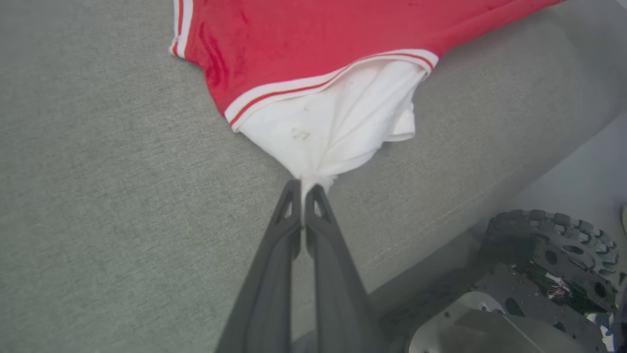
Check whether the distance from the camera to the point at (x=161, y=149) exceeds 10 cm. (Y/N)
Y

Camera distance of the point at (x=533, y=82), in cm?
24.9 cm

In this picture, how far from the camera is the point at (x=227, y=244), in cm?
15.8 cm

